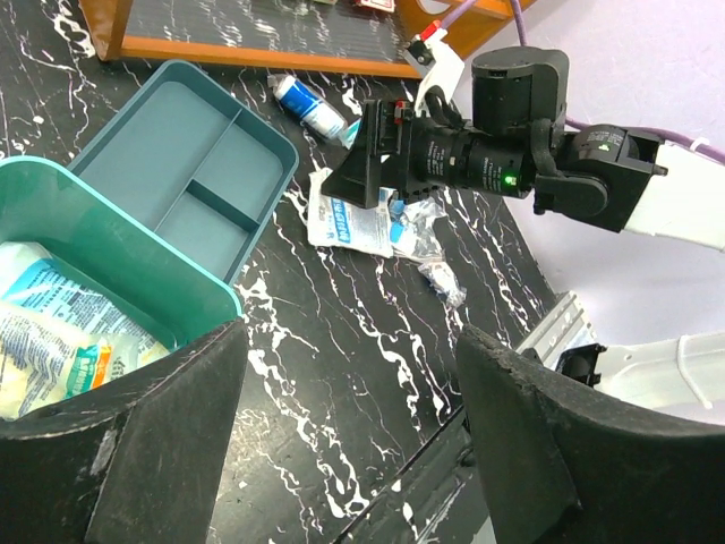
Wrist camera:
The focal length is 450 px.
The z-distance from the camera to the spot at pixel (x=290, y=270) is 18in.
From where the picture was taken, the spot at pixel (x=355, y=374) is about 19in away.
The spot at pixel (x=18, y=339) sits 11in from the camera.
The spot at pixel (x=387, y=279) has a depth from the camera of 21in.
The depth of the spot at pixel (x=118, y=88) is 16in.
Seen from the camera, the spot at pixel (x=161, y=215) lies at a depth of 16in.
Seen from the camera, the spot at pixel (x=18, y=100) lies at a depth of 14in.
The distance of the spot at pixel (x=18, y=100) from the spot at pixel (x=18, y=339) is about 8in.
